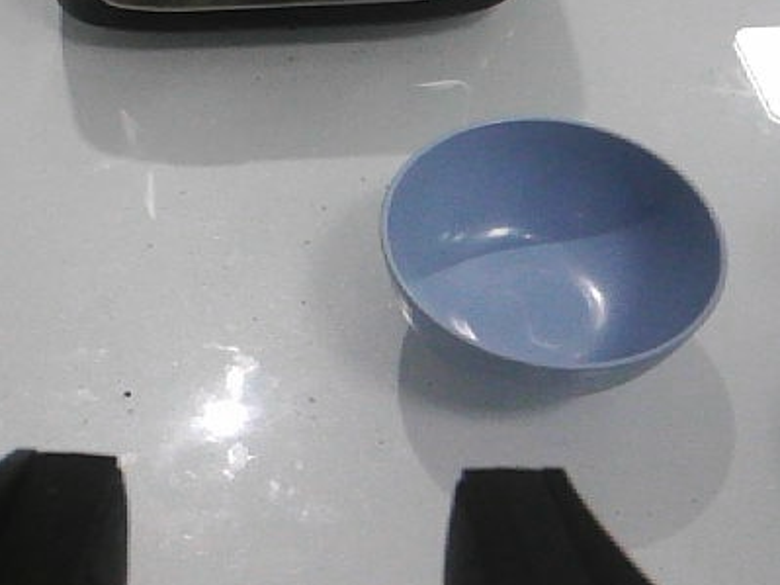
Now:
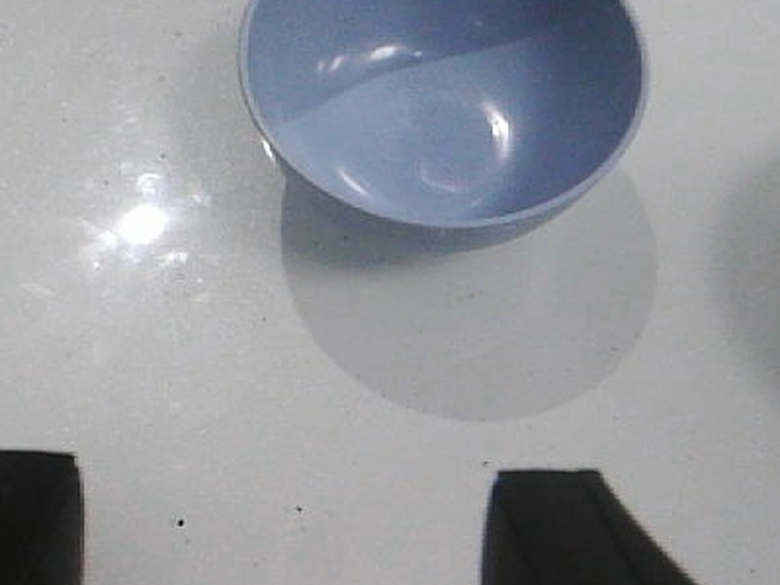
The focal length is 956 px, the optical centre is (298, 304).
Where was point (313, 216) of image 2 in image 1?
[429, 359]
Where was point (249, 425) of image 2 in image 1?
[361, 531]
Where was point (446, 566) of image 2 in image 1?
out of view
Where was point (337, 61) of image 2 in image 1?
[458, 236]
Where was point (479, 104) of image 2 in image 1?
[579, 281]
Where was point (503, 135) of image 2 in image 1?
[598, 307]
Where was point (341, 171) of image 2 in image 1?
[457, 322]
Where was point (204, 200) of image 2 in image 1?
[335, 341]
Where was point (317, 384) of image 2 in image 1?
[424, 502]
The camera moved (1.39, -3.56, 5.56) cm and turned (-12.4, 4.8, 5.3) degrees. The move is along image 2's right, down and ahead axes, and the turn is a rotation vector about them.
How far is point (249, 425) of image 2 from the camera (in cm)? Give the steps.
Match in image 1: (361, 531)
Lens distortion: small
Corrected for the turn = (361, 531) rotated by (12.4, -4.8, -5.3) degrees = (291, 317)
Shift in y = 317 - 425 = -108 px
Pixels from centre = 317 - 304 = 13 px
Depth = (focal length * move down - pixels from centre * move ahead) / shift = (956 * (-3.56) - 13 * 5.56) / (-108) = (-3403.36 - 72.28) / (-108) = -3475.64 / (-108) = 32.2 cm
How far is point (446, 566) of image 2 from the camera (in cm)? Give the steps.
Match in image 1: out of view, so can't triangulate
Depth by eye ~ 30.0 cm
